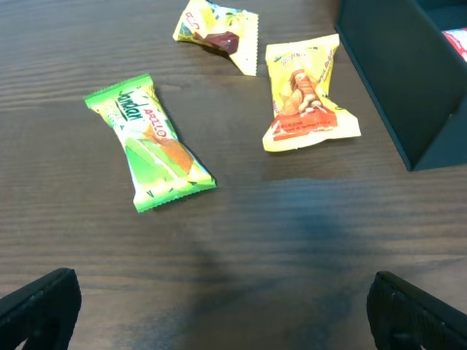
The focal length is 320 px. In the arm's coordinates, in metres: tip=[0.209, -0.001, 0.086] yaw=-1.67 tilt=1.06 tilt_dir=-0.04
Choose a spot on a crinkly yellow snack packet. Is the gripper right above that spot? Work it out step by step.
Crinkly yellow snack packet: pixel (220, 27)
Where the gripper would land: (239, 335)
Gap right in the image ≈ -0.009 m
Gap up in the image ≈ 0.250 m
Image right, in the arm's axes = (cos(yaw), sin(yaw)) = (cos(-1.67), sin(-1.67)) = (-0.099, -0.995)
Image up, in the arm's axes = (-sin(yaw), cos(yaw)) = (0.995, -0.099)
Move = gap right × image right + gap up × image up = -0.009 × (-0.099, -0.995) + 0.250 × (0.995, -0.099) = (0.250, -0.016) m
New position = tip + move = (0.209, -0.001) + (0.250, -0.016) = (0.459, -0.017) m
Length of the move = √(0.250² + (-0.016)²) = 0.251 m
Lined up (within 0.02 m)? 0.251 ≥ 0.02, so no
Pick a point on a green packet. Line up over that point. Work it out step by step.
Green packet: pixel (170, 175)
Where the gripper would land: (239, 335)
Gap right in the image ≈ -0.042 m
Gap up in the image ≈ 0.094 m
Image right, in the arm's axes = (cos(yaw), sin(yaw)) = (cos(-1.67), sin(-1.67)) = (-0.099, -0.995)
Image up, in the arm's axes = (-sin(yaw), cos(yaw)) = (0.995, -0.099)
Move = gap right × image right + gap up × image up = -0.042 × (-0.099, -0.995) + 0.094 × (0.995, -0.099) = (0.098, 0.032) m
New position = tip + move = (0.209, -0.001) + (0.098, 0.032) = (0.307, 0.031) m
Length of the move = √(0.098² + 0.032²) = 0.103 m
Lined up before the move (within 0.02 m)? 0.103 ≥ 0.02, so no
